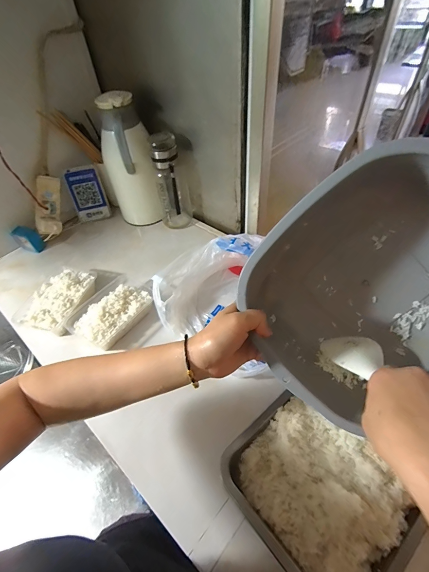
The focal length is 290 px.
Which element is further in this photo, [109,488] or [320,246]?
[109,488]

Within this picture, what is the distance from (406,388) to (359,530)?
221 mm

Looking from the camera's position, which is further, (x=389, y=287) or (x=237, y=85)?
(x=237, y=85)

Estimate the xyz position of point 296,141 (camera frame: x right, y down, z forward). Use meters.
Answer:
(0.244, -0.427, 0.858)

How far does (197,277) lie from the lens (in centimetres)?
61.7

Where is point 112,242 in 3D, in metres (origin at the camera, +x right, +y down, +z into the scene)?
(-0.280, -0.120, 0.796)

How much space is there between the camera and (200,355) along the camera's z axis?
11.84 inches

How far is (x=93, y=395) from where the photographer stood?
318mm

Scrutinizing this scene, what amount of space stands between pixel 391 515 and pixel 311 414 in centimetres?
13.0

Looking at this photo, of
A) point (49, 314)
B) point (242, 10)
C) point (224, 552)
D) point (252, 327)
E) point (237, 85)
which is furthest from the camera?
point (49, 314)

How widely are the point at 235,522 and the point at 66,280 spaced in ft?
1.755

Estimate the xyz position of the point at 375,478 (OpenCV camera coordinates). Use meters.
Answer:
(0.191, 0.228, 0.343)

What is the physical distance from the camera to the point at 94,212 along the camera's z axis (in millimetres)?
838

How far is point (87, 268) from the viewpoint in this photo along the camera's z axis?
72.7 cm

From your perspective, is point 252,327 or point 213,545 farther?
point 213,545

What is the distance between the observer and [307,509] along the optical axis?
1.144 ft

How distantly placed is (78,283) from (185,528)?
48.0 cm

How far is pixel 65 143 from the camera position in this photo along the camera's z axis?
73.9 centimetres

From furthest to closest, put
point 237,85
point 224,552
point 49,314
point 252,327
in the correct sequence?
1. point 49,314
2. point 237,85
3. point 224,552
4. point 252,327

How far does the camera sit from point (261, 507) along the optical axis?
367 mm

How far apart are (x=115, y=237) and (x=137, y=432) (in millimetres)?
525

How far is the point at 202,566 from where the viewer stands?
0.353 meters

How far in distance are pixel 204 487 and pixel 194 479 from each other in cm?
1.8
